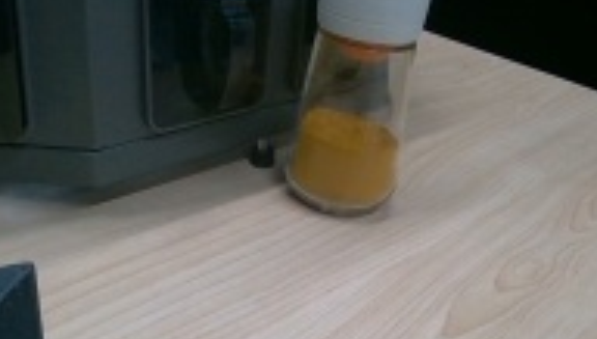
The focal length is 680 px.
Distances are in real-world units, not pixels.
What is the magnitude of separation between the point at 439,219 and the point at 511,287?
0.076 metres

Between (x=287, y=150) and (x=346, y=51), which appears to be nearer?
(x=346, y=51)

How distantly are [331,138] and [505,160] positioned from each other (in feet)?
0.683

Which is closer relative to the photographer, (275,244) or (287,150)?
(275,244)

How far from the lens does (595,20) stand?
104.9 cm

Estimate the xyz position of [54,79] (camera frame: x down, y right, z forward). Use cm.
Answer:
(-4.4, -12.1, 33.8)

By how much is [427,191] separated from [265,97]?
0.128m

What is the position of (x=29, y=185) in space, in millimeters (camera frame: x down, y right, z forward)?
(9, -159, 395)

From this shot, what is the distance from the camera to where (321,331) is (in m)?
0.310

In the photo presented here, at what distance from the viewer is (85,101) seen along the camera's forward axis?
34.2 centimetres

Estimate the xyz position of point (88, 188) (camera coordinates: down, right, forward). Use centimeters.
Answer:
(1.0, -11.4, 36.5)

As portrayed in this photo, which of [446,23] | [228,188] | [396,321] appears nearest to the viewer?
[396,321]

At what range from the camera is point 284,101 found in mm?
454

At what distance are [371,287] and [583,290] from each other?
122 mm

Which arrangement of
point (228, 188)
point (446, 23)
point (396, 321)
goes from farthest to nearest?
point (446, 23) > point (228, 188) > point (396, 321)

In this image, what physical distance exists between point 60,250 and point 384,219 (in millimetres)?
192

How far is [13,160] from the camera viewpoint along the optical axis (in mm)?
357

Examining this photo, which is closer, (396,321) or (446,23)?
(396,321)

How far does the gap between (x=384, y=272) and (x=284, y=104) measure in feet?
0.479

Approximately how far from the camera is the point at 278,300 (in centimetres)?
32.7

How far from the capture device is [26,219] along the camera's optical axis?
0.362 metres

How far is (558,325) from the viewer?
34.1 centimetres

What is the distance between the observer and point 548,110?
676mm
